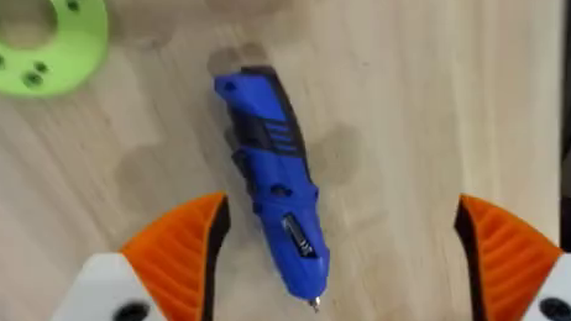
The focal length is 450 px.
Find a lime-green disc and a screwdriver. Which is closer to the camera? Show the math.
Lime-green disc: pixel (21, 30), depth ≈ 26.6 cm
Screwdriver: pixel (274, 189), depth ≈ 34.0 cm
Compare the depths: 26.6 < 34.0
Closer: lime-green disc
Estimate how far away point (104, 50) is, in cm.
27.6
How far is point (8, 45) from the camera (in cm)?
26.0
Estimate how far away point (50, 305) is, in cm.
34.1
